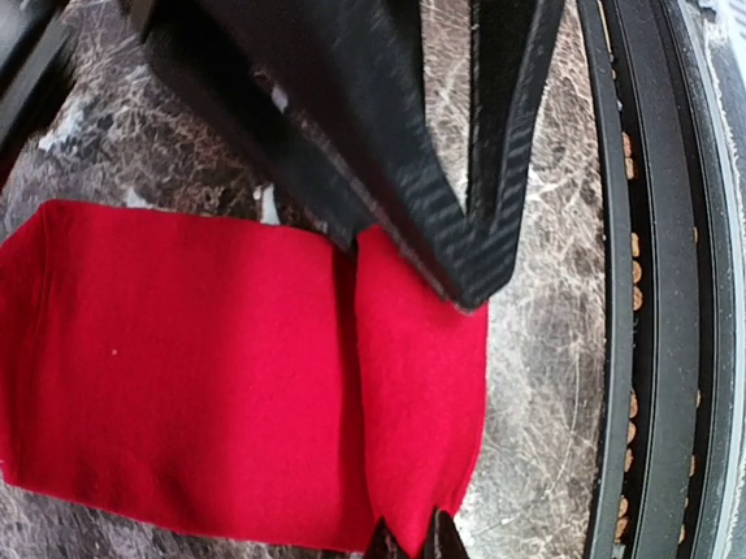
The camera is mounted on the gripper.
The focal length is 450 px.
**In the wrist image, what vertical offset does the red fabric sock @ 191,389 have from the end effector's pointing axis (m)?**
About 0.024 meters up.

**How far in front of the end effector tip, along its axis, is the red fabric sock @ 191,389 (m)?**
About 0.017 meters, forward only.

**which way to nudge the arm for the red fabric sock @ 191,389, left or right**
Left, that's it.

